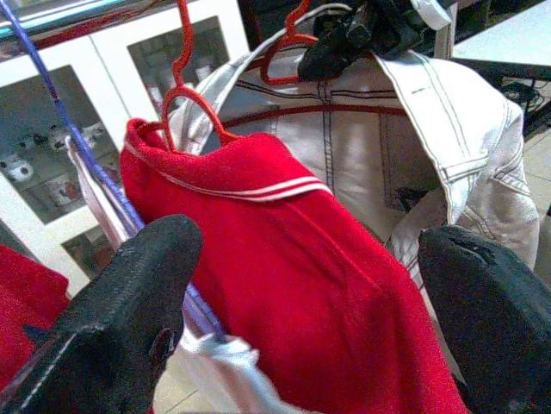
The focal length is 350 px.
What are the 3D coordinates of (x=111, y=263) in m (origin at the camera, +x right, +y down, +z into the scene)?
(-0.034, 0.011, 0.071)

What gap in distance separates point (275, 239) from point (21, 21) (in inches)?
7.24

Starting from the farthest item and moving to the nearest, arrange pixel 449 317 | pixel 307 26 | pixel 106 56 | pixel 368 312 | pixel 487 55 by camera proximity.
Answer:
pixel 106 56 > pixel 487 55 > pixel 307 26 > pixel 368 312 > pixel 449 317

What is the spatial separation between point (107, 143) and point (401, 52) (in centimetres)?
84.1

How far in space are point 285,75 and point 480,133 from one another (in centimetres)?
18.7

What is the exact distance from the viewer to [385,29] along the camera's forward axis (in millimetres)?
250

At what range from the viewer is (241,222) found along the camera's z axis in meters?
0.231

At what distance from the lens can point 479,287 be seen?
73 millimetres

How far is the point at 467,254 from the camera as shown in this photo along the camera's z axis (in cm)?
7.9

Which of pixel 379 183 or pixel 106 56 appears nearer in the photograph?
pixel 379 183

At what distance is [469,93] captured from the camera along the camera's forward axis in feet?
0.892

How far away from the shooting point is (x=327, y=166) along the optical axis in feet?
1.323

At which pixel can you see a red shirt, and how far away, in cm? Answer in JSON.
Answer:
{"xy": [293, 260], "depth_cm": 20.9}

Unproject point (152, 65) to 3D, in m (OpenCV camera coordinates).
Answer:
(-0.322, -0.370, 0.873)

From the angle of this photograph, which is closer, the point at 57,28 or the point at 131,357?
the point at 131,357

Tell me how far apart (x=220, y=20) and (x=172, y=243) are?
0.943 metres

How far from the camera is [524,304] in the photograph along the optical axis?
6.3 cm

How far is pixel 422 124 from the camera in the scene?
254 mm
